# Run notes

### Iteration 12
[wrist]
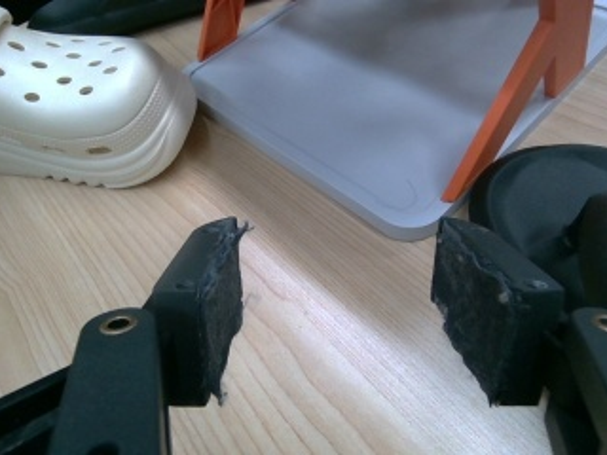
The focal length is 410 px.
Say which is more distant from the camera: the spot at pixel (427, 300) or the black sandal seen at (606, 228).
Between the spot at pixel (427, 300) and the black sandal seen at (606, 228), the more distant from the lens is the spot at pixel (427, 300).
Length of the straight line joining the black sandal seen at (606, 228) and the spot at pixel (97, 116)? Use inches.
From the black sandal seen at (606, 228) to the spot at pixel (97, 116) it is 10.1 in.
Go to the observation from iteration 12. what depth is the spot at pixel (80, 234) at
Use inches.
The distance from the camera to the spot at pixel (80, 234) is 10.4 in.
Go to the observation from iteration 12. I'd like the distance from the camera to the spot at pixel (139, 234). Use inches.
The distance between the lens and the spot at pixel (139, 234) is 10.1 in.

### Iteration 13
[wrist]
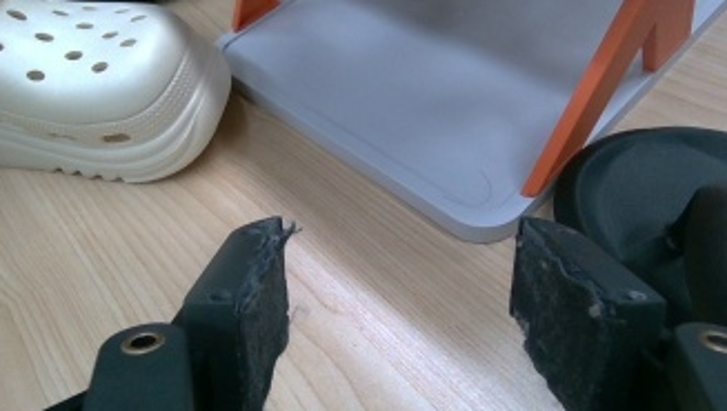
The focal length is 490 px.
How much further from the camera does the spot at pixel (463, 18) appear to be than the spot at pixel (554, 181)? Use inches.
The additional distance from the camera to the spot at pixel (463, 18), beyond the spot at pixel (554, 181), is 3.5 in.
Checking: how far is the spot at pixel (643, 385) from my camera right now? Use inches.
The picture puts the spot at pixel (643, 385) at a depth of 2.7 in.

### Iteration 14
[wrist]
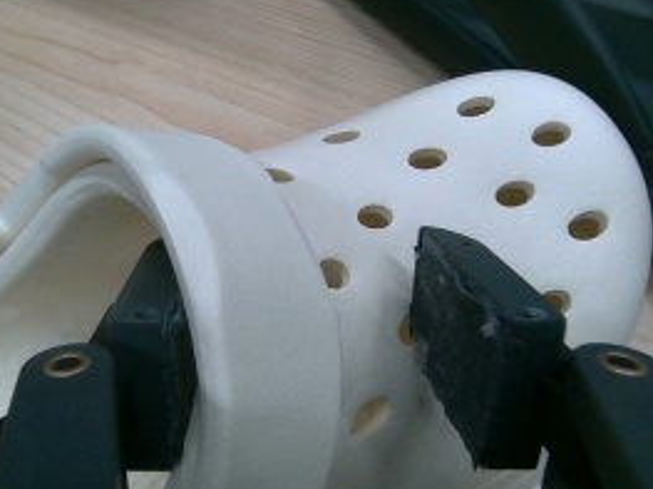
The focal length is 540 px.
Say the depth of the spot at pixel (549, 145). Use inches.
The camera's distance to the spot at pixel (549, 145) comes out to 5.0 in.

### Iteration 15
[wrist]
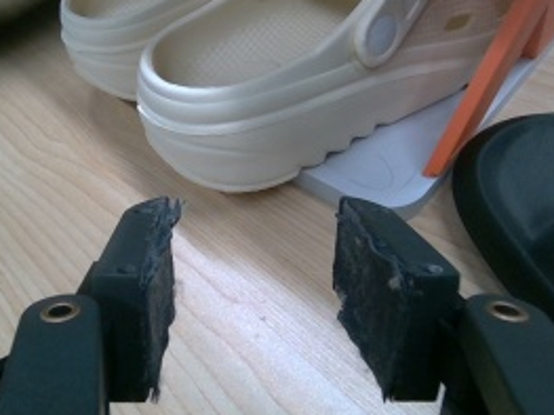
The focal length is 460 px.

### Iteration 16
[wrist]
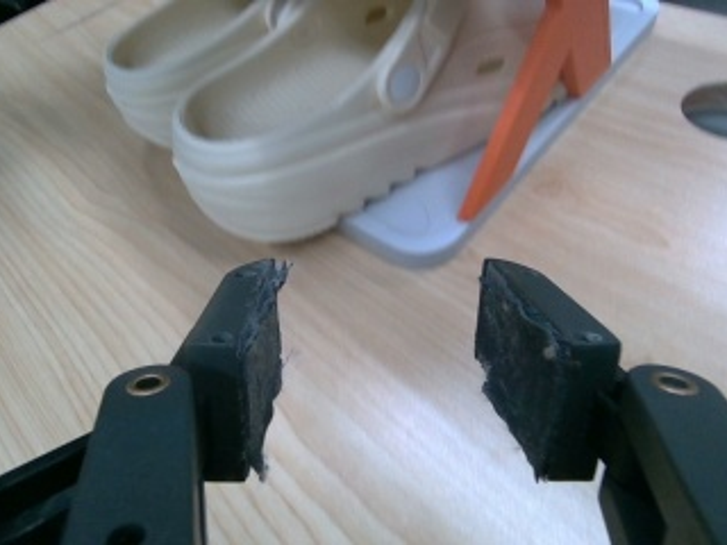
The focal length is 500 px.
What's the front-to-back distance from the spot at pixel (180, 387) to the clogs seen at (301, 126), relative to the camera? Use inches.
The clogs seen at (301, 126) are more remote from the camera than the spot at pixel (180, 387) by 5.1 in.
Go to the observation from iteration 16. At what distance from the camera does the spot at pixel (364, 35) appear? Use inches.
In camera coordinates, the spot at pixel (364, 35) has a depth of 10.6 in.
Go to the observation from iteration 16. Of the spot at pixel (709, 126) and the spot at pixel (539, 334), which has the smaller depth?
Of the two, the spot at pixel (709, 126) and the spot at pixel (539, 334), the one nearest the camera is the spot at pixel (539, 334).
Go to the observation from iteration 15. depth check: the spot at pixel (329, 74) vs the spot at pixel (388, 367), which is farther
Comparing the spot at pixel (388, 367) and the spot at pixel (329, 74), the more distant object is the spot at pixel (329, 74).
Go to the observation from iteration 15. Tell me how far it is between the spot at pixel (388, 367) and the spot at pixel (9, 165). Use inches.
Measured in 3D, the distance from the spot at pixel (388, 367) to the spot at pixel (9, 165) is 9.9 in.
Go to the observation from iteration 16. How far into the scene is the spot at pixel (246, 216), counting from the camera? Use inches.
The camera is separated from the spot at pixel (246, 216) by 8.4 in.
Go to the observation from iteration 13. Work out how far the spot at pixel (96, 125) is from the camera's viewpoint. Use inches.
Along the camera's viewing axis, the spot at pixel (96, 125) is 9.7 in out.
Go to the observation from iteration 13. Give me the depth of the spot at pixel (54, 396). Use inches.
The depth of the spot at pixel (54, 396) is 8.2 in.
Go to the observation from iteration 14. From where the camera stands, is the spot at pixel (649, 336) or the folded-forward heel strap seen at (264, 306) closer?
For the spot at pixel (649, 336) versus the folded-forward heel strap seen at (264, 306), closer to the camera is the folded-forward heel strap seen at (264, 306).
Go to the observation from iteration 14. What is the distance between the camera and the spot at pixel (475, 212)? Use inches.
From the look of it, the spot at pixel (475, 212) is 4.4 in from the camera.
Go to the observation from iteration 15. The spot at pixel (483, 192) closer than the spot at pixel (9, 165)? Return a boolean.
True
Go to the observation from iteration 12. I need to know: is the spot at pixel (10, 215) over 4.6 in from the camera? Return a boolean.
True
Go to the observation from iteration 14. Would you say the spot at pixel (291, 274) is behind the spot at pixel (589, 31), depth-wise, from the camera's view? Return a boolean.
False
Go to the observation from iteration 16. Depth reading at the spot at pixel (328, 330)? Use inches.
From the look of it, the spot at pixel (328, 330) is 8.6 in from the camera.
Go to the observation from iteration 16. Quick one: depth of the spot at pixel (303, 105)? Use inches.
Along the camera's viewing axis, the spot at pixel (303, 105) is 9.7 in out.
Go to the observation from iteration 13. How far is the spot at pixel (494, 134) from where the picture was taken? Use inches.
The distance from the camera to the spot at pixel (494, 134) is 9.7 in.
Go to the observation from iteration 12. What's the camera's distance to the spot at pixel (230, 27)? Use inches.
The spot at pixel (230, 27) appears at a camera distance of 13.3 in.
